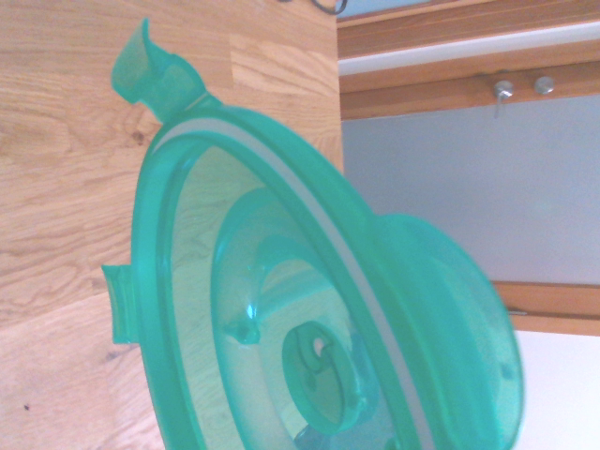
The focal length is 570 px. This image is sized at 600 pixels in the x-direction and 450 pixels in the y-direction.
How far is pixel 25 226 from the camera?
0.37m

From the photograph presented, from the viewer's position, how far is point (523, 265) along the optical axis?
2.24 metres

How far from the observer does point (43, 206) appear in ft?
1.25

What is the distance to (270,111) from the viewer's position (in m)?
0.65

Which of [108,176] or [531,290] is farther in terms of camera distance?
[531,290]

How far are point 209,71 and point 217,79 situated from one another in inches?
0.47

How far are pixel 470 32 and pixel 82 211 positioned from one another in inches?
79.77

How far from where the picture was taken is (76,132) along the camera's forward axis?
408 mm

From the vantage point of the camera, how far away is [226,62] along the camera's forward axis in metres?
0.58

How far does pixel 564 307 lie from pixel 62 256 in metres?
2.07

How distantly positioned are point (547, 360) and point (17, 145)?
83.67 inches

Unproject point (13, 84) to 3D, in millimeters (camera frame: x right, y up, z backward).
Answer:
(-182, 86, -364)

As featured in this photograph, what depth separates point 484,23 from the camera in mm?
2130

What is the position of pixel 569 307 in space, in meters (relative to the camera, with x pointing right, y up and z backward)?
(0.981, -0.322, -2.099)

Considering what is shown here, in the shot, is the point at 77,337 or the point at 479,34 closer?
the point at 77,337

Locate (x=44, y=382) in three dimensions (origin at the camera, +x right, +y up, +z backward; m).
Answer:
(-0.171, -0.108, -0.382)

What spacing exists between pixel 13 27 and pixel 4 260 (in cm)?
14.8

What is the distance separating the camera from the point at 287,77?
2.244 ft

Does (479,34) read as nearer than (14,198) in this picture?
No

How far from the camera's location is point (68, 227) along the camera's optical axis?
1.310 ft

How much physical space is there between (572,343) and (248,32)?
74.59 inches
